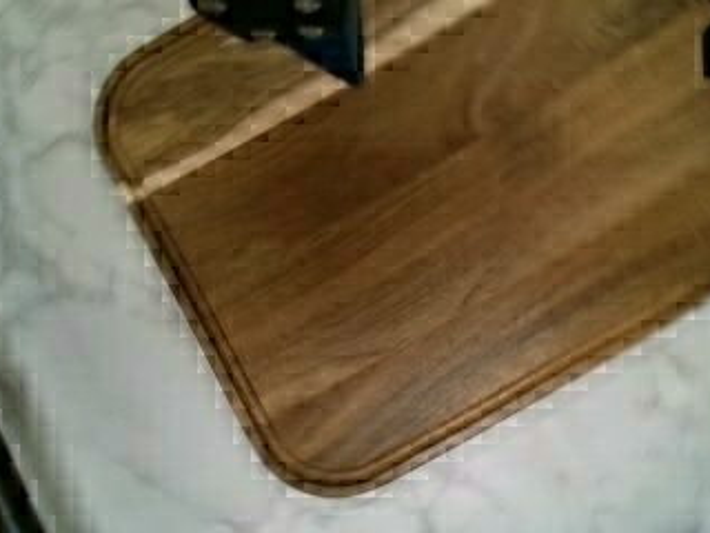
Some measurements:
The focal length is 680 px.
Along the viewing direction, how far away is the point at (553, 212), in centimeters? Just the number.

40.9

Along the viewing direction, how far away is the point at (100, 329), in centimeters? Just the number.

43.2

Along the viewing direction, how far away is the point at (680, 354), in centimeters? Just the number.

40.4

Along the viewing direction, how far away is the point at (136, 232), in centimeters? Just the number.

43.8

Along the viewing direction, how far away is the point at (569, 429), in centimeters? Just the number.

40.2

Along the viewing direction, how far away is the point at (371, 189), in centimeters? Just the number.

42.0

